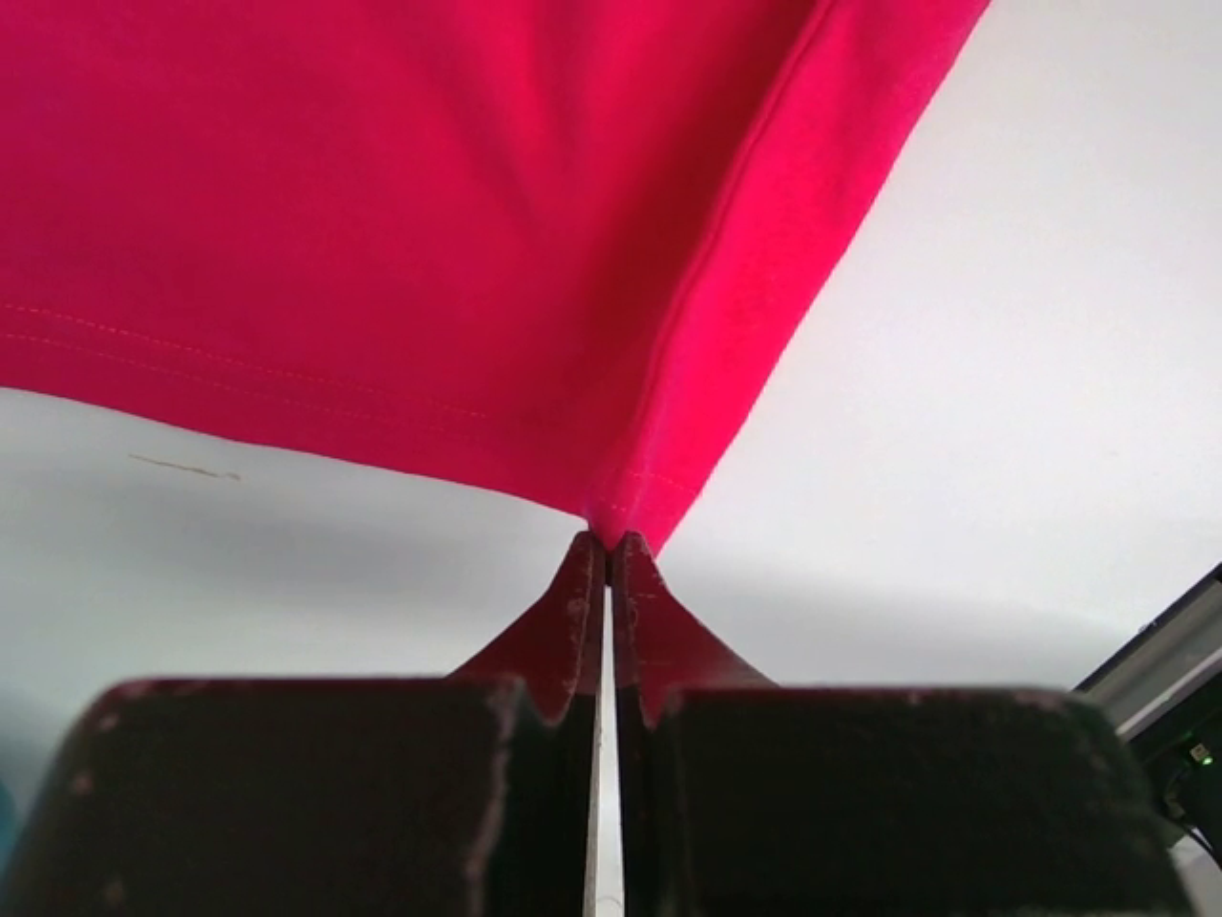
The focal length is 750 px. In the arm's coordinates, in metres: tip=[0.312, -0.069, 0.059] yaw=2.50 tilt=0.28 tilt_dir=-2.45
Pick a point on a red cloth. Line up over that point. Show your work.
Red cloth: pixel (510, 247)
Where the gripper would land: (596, 427)
Error right in the image ≈ -0.018 m
Error up in the image ≈ 0.045 m
Image right, in the arm's axes = (cos(yaw), sin(yaw)) = (cos(2.50), sin(2.50)) = (-0.801, 0.598)
Image up, in the arm's axes = (-sin(yaw), cos(yaw)) = (-0.598, -0.801)
Move = error right × image right + error up × image up = -0.018 × (-0.801, 0.598) + 0.045 × (-0.598, -0.801) = (-0.012, -0.047) m
Target = tip + move = (0.312, -0.069) + (-0.012, -0.047) = (0.300, -0.116) m
Distance to move = √((-0.012)² + (-0.047)²) = 0.049 m
Lined up before the move (within 0.02 m)? 0.049 ≥ 0.02, so no
